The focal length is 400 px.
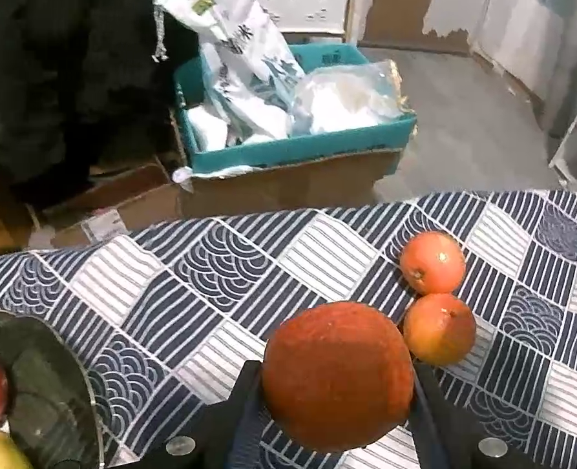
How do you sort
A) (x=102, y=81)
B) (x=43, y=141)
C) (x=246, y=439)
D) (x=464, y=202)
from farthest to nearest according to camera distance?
(x=102, y=81) > (x=43, y=141) > (x=464, y=202) > (x=246, y=439)

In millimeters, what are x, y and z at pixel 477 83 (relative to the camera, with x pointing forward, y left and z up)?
(1521, -813, 692)

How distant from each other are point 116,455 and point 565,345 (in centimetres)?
44.8

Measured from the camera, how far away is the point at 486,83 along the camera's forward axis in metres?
1.538

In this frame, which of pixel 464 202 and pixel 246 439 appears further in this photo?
pixel 464 202

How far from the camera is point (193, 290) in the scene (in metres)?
0.350

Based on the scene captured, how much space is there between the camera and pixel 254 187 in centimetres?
58.3

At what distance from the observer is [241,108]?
57.0cm

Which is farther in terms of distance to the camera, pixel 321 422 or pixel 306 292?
pixel 306 292

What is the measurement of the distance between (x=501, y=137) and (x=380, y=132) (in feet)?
3.051

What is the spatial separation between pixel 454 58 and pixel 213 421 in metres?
1.998

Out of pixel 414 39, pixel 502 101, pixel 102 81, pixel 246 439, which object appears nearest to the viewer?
pixel 246 439

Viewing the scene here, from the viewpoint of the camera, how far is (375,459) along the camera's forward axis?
27.4 cm

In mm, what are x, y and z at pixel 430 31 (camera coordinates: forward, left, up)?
(1610, -637, 973)

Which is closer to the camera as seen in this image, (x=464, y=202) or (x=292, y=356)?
(x=292, y=356)

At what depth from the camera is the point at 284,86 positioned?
594 mm

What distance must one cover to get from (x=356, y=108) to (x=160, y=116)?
33.5 cm

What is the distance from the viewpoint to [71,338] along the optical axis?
1.035 feet

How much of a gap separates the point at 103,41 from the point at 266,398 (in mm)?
616

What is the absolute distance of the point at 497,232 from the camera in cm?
42.2

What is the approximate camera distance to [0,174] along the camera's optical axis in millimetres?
694

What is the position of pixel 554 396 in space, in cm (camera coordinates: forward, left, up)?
(30.3, -26.2, -15.8)

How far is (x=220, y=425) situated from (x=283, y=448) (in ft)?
0.756
